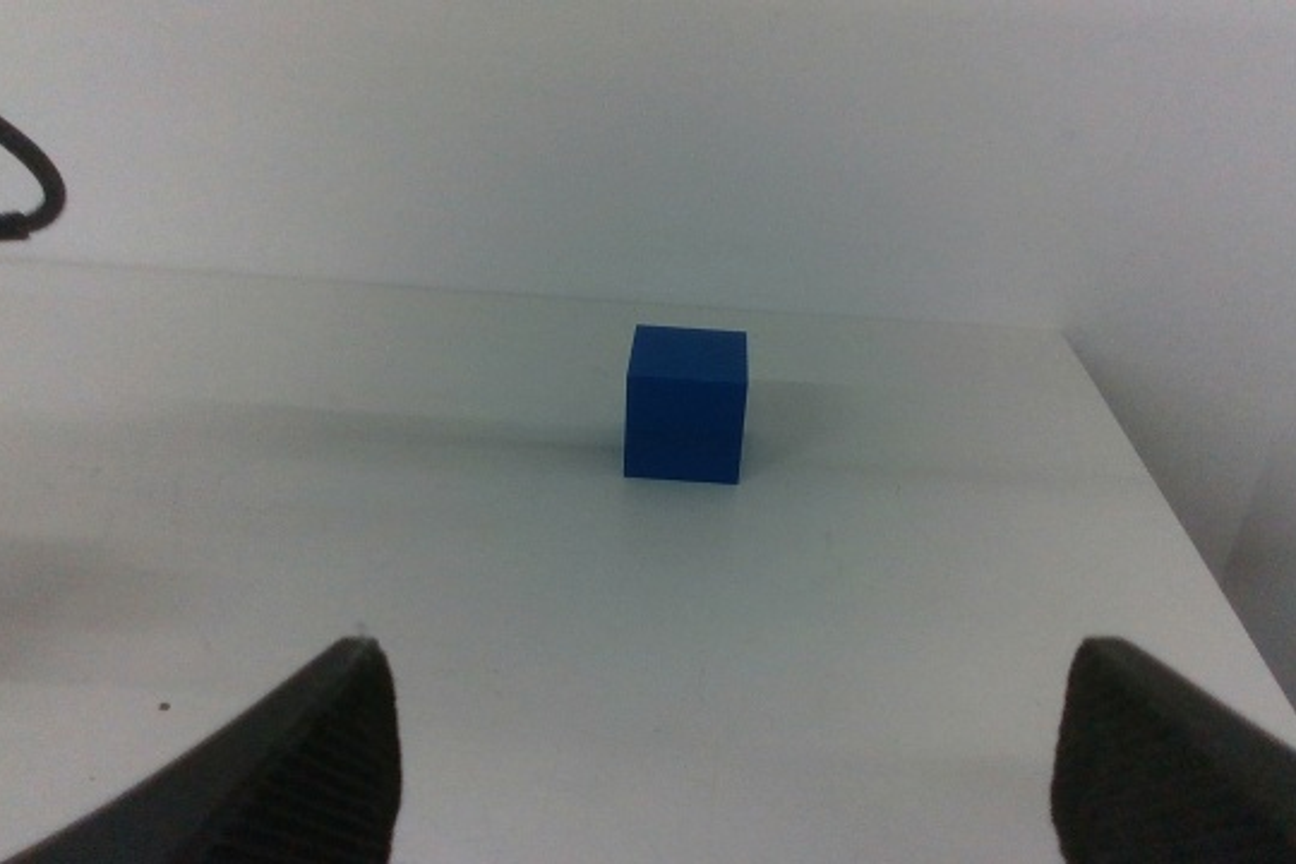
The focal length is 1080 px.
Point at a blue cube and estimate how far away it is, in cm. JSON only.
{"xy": [685, 406], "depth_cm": 45.6}
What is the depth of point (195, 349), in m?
0.56
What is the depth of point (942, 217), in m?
0.62
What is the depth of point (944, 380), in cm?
58.2
